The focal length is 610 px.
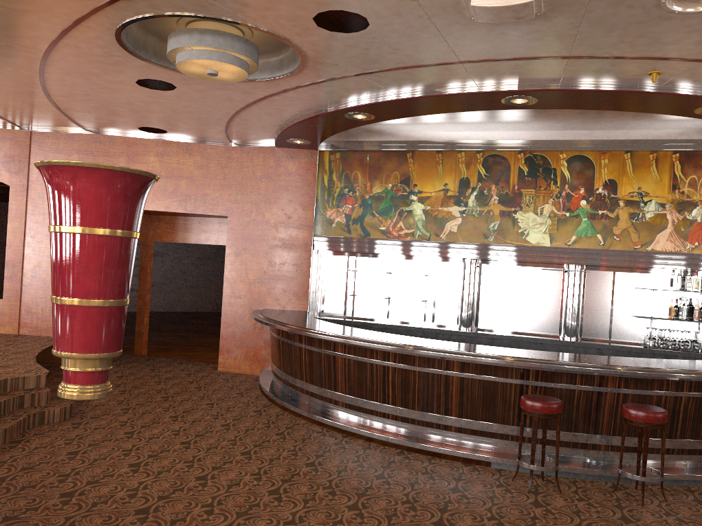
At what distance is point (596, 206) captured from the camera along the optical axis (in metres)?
8.22

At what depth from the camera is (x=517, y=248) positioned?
848 centimetres

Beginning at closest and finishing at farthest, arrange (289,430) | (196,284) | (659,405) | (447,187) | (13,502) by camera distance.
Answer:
(13,502) < (659,405) < (289,430) < (447,187) < (196,284)

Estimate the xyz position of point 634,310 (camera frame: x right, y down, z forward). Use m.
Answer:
(3.83, 0.65, 8.22)

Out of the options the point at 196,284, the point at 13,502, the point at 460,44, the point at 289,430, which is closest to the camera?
the point at 13,502

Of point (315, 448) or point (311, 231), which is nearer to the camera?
point (315, 448)

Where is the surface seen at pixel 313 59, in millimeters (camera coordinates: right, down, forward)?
(-333, -1831, 5503)

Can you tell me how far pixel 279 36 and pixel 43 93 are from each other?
3.87 m

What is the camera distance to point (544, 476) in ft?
17.9

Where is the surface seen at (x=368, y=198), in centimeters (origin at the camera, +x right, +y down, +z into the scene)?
(26, -98, 923)

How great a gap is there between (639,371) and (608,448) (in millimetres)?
830

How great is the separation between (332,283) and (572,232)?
362cm

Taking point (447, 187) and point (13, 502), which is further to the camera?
point (447, 187)

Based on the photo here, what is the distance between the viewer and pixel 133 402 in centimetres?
721

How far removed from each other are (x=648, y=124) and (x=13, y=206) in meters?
9.16

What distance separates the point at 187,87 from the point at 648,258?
20.0 feet

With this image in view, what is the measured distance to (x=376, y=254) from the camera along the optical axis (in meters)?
9.37

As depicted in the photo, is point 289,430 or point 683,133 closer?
point 289,430

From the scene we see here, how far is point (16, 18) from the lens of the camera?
16.4ft

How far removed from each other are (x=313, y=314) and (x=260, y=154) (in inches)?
103

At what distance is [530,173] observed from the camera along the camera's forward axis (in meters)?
8.50

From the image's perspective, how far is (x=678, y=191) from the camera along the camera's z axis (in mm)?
7918

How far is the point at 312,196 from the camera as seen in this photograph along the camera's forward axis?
944 centimetres
